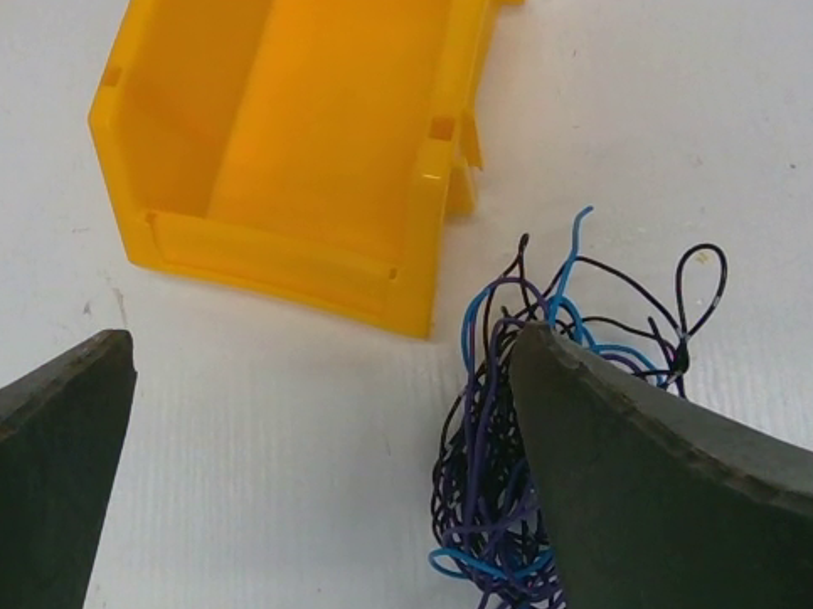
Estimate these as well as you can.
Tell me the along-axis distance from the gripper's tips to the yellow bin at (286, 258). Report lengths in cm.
About 7.6 cm, forward only.

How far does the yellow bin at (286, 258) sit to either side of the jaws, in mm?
13 mm to the left, approximately.

